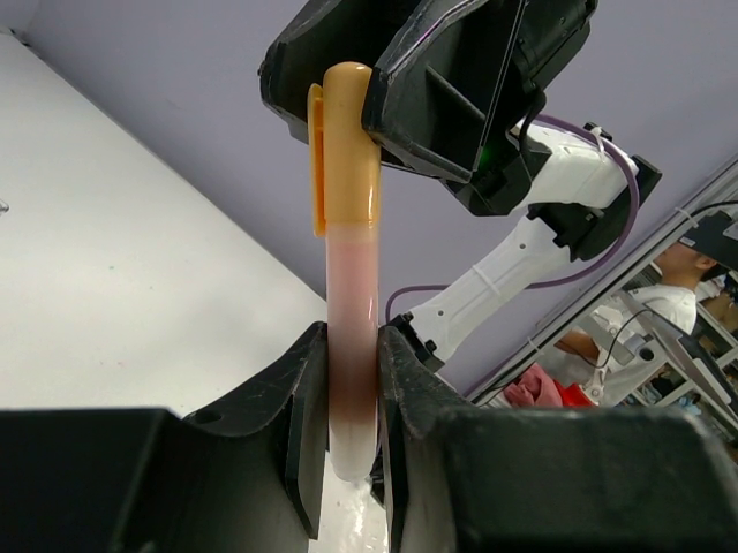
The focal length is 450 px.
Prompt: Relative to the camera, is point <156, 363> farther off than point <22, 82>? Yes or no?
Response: No.

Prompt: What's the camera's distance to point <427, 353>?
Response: Approximately 51.7 cm.

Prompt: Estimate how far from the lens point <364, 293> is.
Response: Estimated at 12.2 cm.

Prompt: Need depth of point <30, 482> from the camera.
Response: It's about 3.2 cm away.

